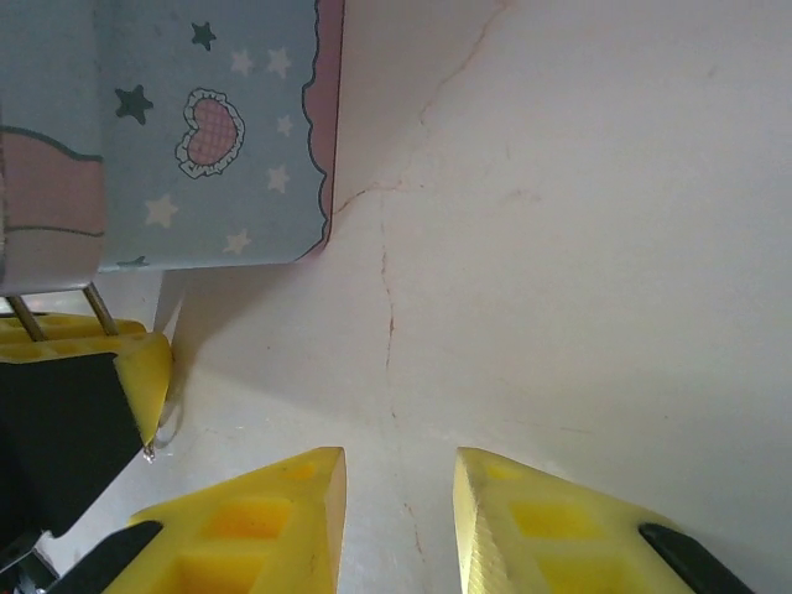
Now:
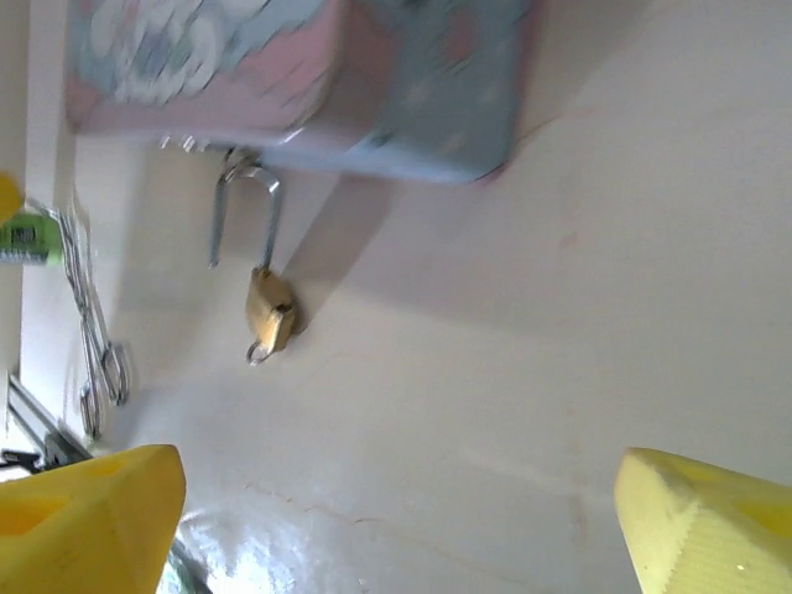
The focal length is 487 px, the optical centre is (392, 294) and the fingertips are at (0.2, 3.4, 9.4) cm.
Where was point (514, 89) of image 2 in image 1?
[317, 162]
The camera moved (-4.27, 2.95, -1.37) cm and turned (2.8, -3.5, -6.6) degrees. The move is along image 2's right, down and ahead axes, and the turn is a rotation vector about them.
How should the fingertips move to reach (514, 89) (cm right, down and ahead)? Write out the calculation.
Match in image 1: (317, 162)
Lens distortion: small
Without the rotation = (317, 162) rotated by (-2.8, 3.5, 6.6) degrees = (362, 182)
Parallax in x = 362 - 514 = -152 px
Pixels from centre = 362 - 392 = -30 px
Depth = (focal length * move right - pixels from centre * move ahead) / parallax = (487 * (-4.27) - (-30) * (-1.37)) / (-152) = (-2079.49 - 41.1) / (-152) = -2120.59 / (-152) = 14.0 cm
Right of the camera = (x - centre x) * depth / focal length = (514 - 392) * 14.0 / 487 = 3.5 cm
Down from the camera = (y - centre y) * depth / focal length = (89 - 294) * 14.0 / 487 = -5.9 cm
Offset = (right, down, depth) - fingertips = (3.5, -5.9, 14.0) - (0.2, 3.4, 9.4) = (3.3, -9.3, 4.6) cm
Is that point where the fingertips would close? no
